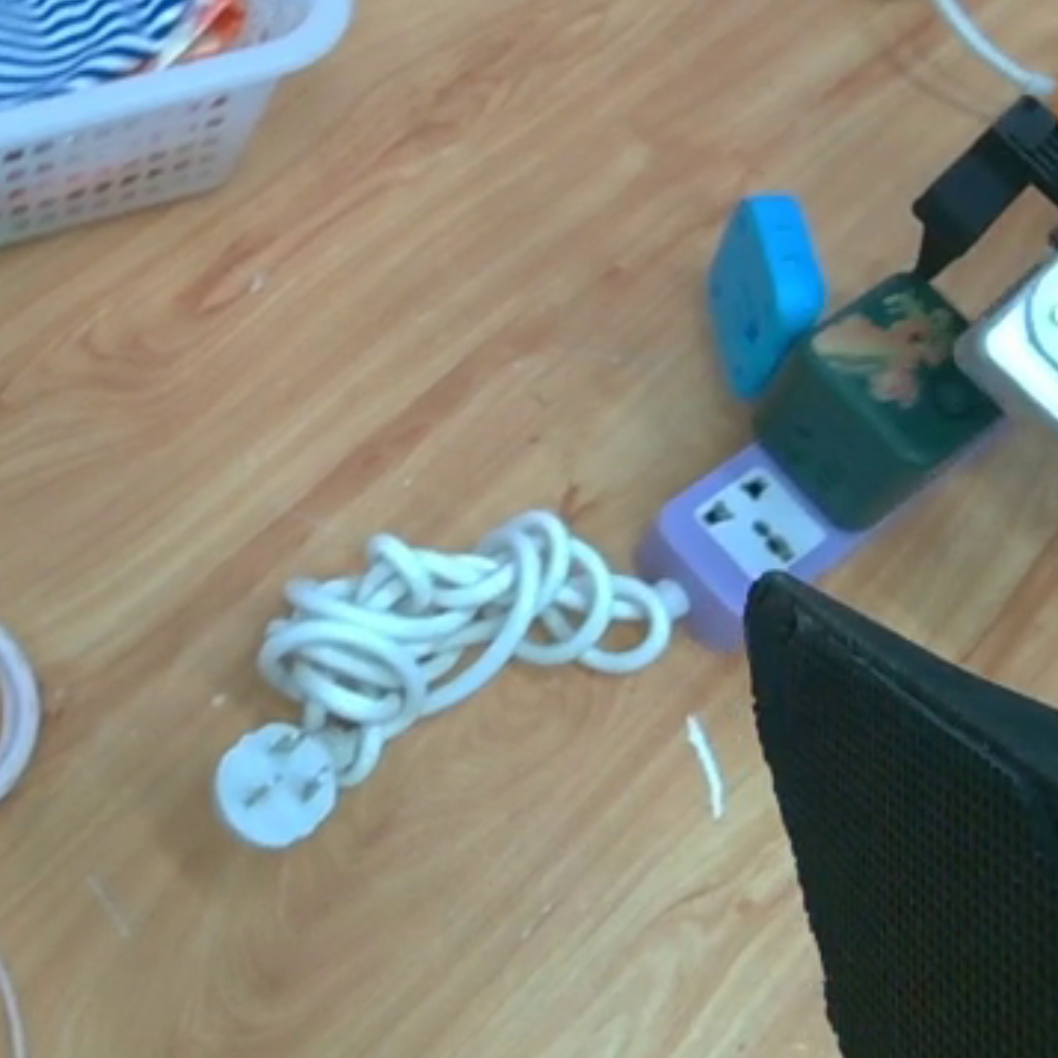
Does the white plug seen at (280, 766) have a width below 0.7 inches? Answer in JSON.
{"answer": false}
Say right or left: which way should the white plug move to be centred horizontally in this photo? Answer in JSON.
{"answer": "right"}
